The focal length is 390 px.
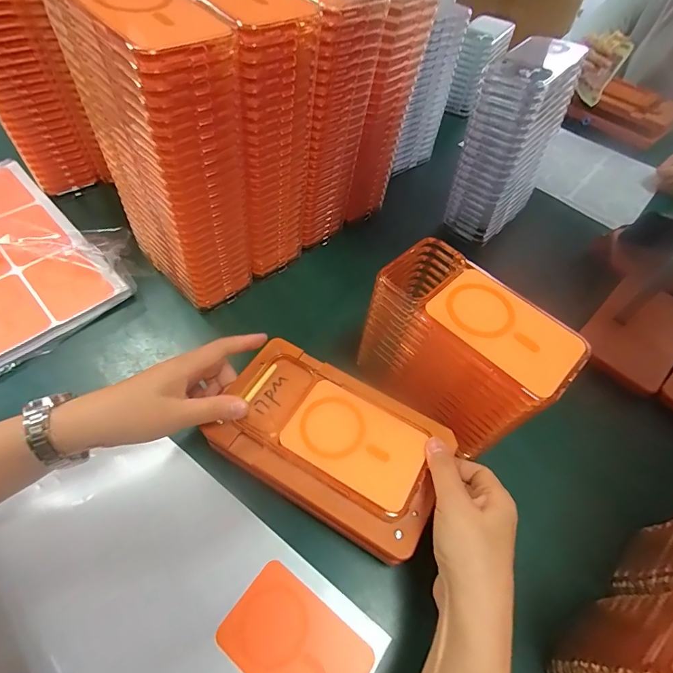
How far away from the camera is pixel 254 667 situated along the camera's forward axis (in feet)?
0.970

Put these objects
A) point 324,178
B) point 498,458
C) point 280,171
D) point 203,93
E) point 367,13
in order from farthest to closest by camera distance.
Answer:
point 498,458 > point 324,178 > point 280,171 > point 367,13 > point 203,93

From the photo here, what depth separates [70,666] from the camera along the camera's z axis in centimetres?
27.8

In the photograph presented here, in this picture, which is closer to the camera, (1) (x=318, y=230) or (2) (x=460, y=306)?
(2) (x=460, y=306)

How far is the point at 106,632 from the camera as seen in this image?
29.3cm

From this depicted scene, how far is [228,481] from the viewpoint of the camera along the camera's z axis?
0.369m

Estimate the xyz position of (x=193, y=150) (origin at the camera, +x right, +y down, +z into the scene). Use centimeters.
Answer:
(-11.7, -15.2, 32.3)

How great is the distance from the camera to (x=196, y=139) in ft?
1.040

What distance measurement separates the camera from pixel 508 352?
29.6cm

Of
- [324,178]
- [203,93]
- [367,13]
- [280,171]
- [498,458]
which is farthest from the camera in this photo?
[498,458]

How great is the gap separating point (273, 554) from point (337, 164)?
0.413m

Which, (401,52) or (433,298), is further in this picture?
(401,52)

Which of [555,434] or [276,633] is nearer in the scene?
[276,633]

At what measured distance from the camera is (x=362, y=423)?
13.12 inches

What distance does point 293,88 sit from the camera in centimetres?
34.9

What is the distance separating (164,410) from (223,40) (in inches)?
10.70

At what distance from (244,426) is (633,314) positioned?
0.472 meters

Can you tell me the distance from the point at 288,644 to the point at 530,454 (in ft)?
1.187

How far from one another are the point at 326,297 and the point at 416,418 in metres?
0.252

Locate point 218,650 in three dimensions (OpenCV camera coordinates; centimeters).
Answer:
(-8.9, 23.7, 29.8)

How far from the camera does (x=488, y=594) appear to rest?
235mm

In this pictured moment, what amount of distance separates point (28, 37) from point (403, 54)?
1.412 feet

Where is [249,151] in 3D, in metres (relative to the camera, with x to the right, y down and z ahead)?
(-0.082, -0.175, 0.373)
